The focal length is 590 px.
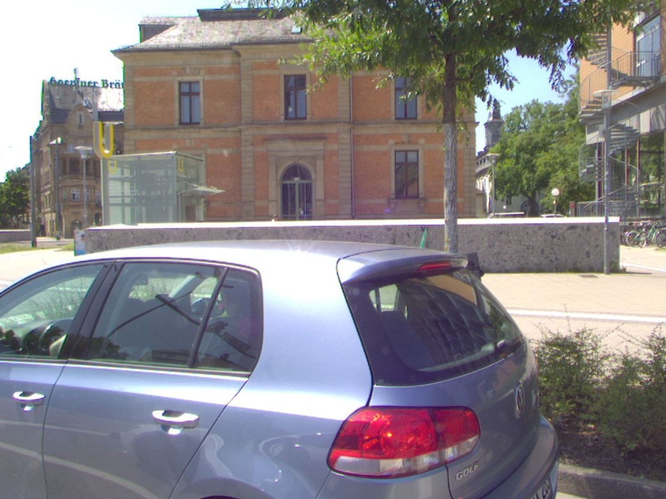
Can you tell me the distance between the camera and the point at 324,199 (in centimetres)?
3253

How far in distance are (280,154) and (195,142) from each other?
5.12m

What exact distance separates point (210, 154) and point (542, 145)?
57.4 meters

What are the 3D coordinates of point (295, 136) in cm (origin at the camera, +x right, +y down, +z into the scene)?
(-209, -603, 3256)

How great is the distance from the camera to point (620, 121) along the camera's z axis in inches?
1307

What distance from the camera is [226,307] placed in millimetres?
3483

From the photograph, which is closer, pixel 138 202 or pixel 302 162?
pixel 138 202

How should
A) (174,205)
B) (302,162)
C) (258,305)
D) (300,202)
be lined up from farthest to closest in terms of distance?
(300,202) → (302,162) → (174,205) → (258,305)

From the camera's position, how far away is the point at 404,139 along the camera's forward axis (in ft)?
108

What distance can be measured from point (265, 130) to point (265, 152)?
1194mm

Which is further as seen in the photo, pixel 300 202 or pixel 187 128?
pixel 300 202

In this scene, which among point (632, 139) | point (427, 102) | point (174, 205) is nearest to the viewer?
point (427, 102)

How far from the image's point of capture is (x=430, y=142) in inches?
1296

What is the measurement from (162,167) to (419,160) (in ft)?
48.3

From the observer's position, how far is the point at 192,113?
3385 cm

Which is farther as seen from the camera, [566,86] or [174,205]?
[174,205]

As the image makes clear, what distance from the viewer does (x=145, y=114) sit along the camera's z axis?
33.8 m

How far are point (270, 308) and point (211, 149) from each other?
31584mm

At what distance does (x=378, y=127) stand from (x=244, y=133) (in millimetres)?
7518

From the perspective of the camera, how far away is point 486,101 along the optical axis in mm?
5370

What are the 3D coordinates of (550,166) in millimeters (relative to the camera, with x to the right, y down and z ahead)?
(24973, -9222, 67674)

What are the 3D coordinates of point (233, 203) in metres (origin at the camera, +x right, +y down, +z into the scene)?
(-5.70, -2.53, 33.66)

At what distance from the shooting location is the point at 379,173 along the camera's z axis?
33155 millimetres
